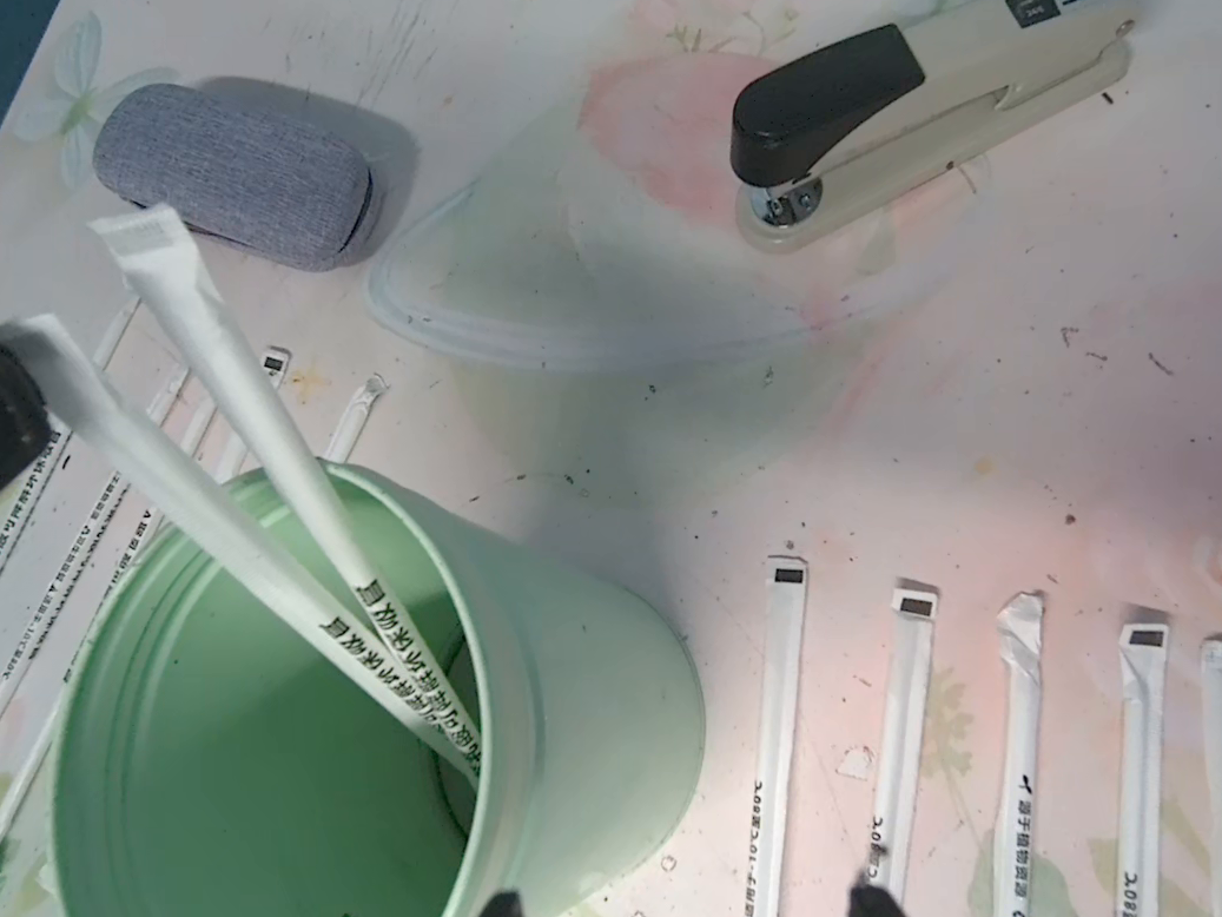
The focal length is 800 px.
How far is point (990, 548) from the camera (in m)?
0.278
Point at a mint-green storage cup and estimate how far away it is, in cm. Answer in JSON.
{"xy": [211, 763], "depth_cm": 20.0}
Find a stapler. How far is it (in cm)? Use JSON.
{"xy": [871, 114], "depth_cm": 27.7}
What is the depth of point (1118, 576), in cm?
26.5
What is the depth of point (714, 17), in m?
0.364
